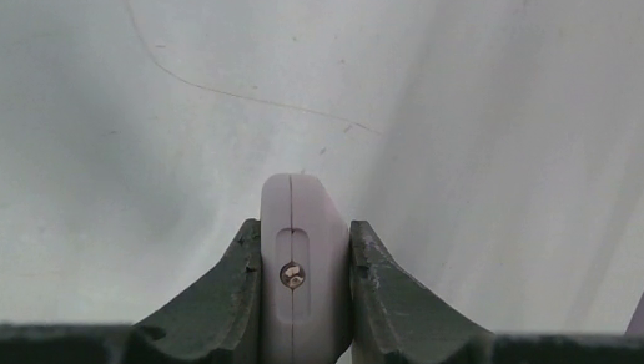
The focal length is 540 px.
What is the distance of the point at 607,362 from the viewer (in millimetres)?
33

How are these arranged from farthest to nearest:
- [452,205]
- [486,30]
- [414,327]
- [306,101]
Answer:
[452,205] → [486,30] → [306,101] → [414,327]

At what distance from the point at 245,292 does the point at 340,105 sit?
19.6 cm

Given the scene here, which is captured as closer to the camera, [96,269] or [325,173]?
[96,269]

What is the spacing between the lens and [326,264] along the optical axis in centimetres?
11.4

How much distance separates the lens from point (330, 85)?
27.2 centimetres

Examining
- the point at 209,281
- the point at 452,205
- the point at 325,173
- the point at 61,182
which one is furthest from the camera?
the point at 452,205

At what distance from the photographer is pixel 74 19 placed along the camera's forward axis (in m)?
0.18

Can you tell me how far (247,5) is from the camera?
0.744 ft

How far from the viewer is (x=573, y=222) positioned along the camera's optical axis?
54.3 centimetres

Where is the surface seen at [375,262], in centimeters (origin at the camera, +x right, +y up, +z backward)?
(1.1, -1.6, -11.0)

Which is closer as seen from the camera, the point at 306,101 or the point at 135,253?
the point at 135,253

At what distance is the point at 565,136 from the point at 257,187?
0.32 metres

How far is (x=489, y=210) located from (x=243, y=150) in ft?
0.80

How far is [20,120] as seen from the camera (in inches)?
7.28

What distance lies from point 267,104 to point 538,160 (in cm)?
28.7

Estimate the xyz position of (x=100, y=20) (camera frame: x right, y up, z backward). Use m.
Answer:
(-0.080, 0.058, -0.191)

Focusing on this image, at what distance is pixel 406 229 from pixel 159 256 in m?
0.17

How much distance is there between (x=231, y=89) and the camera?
235mm

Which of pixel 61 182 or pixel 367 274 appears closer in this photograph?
pixel 367 274

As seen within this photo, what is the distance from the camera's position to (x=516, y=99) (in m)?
0.39

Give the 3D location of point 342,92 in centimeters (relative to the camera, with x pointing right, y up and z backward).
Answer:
(1.1, 4.7, -27.9)

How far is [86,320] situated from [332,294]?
15.9cm
